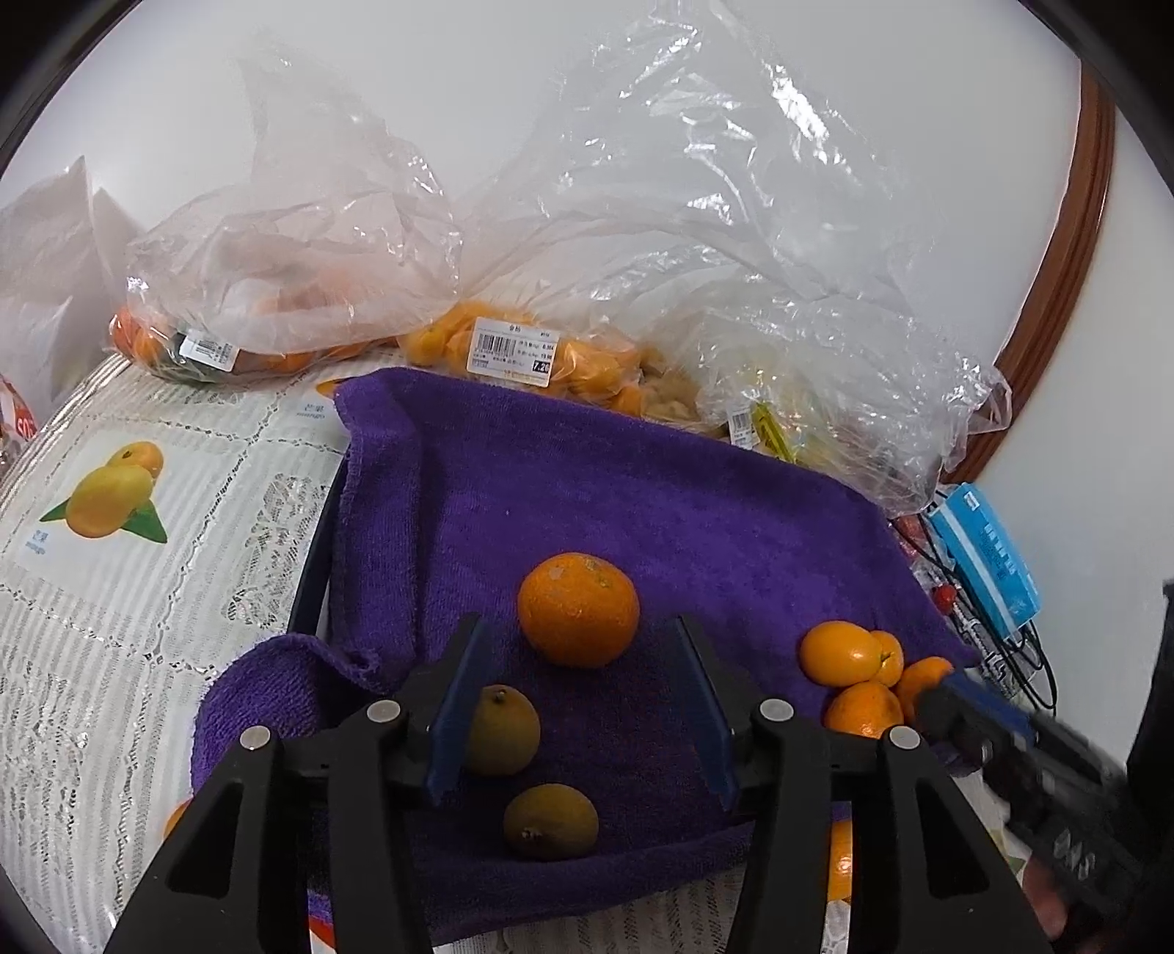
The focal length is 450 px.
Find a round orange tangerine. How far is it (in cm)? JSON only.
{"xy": [578, 610], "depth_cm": 14.1}
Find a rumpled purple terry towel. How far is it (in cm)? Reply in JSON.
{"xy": [624, 500], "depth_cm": 23.9}
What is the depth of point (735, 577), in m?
0.225
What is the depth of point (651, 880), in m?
0.083
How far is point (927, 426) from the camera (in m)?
0.248
